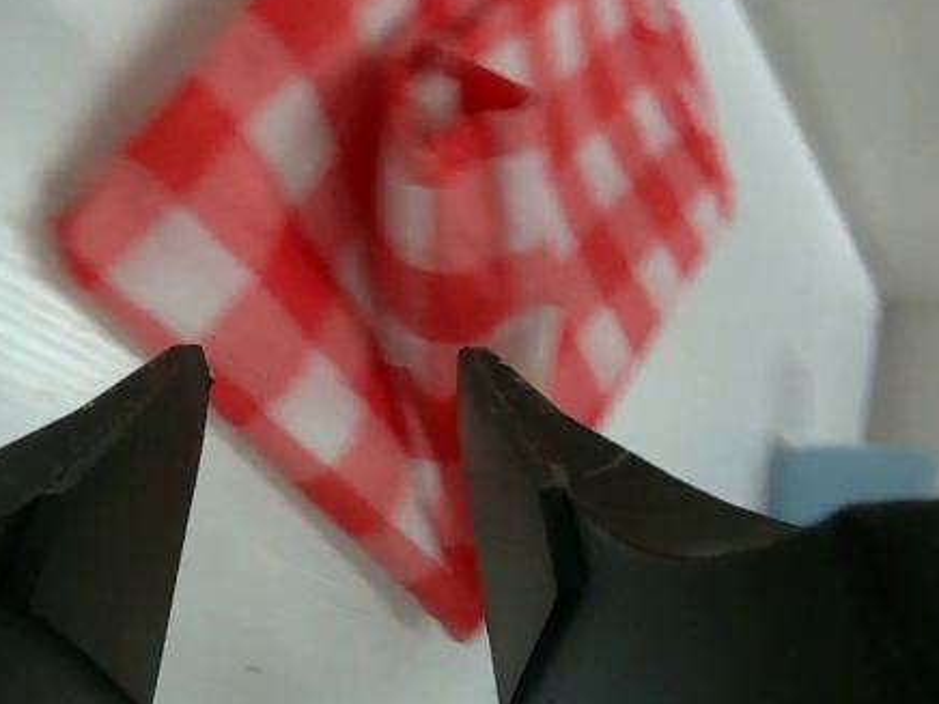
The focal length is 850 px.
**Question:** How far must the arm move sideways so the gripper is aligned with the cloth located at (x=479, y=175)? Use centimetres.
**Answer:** 3.8 cm to the right

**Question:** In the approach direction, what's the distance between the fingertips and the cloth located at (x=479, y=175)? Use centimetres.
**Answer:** ~10.6 cm

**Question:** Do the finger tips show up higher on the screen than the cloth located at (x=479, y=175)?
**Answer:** no

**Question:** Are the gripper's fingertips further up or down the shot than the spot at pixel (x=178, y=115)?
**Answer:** down

